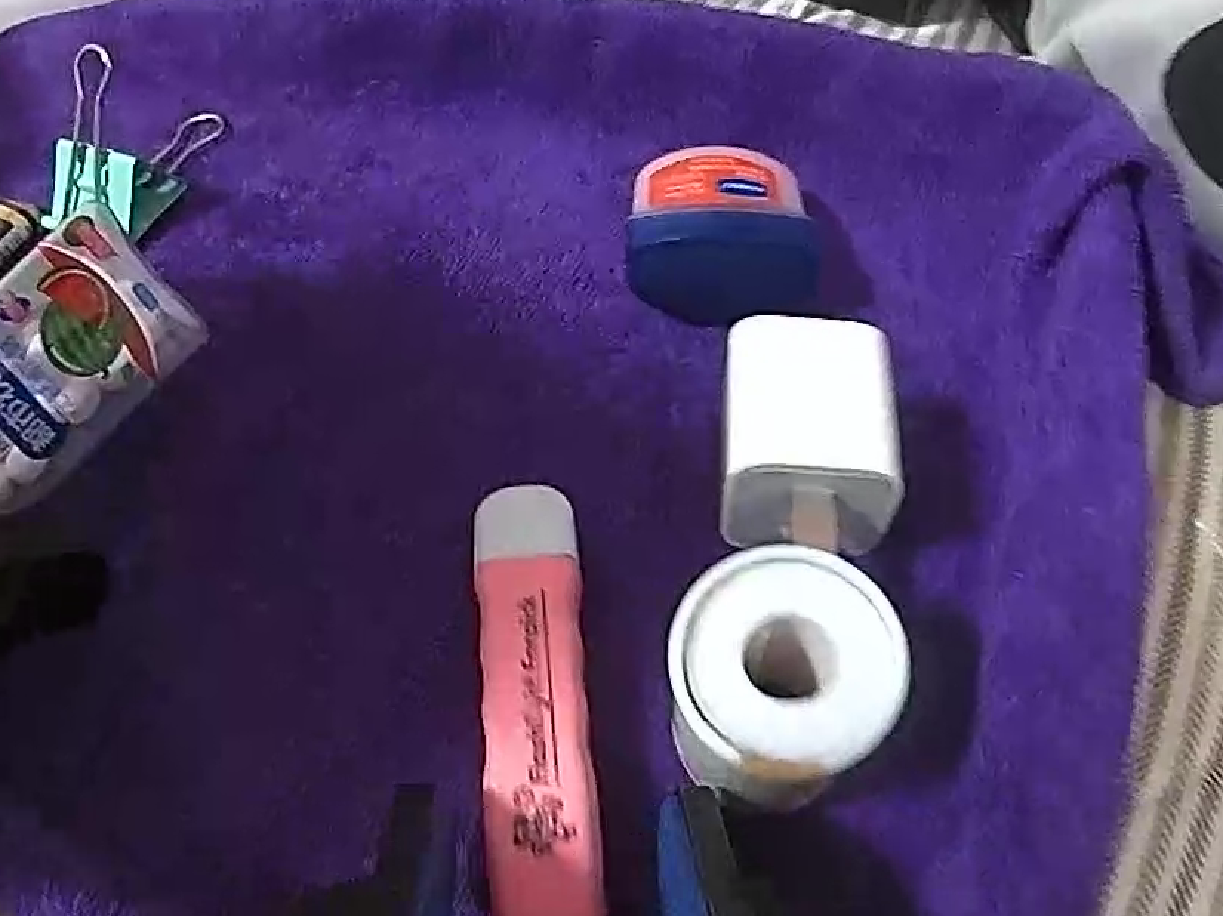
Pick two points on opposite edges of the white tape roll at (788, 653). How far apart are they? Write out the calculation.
Actual size ≈ 3.0 cm
Opposite edges: (669, 677), (909, 677)
Size in pixels = 909 − 669 = 240 px
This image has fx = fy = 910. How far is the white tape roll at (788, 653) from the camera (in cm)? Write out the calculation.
Depth = focal length × actual size ÷ size in pixels = 910 × 3.0 ÷ 240 = 11.4 cm
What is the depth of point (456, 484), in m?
0.16
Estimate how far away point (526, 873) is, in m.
0.12
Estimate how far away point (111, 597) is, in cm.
16.0
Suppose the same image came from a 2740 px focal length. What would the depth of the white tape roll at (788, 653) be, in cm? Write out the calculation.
Depth = focal length × actual size ÷ size in pixels = 2740 × 3.0 ÷ 240 = 34.2 cm
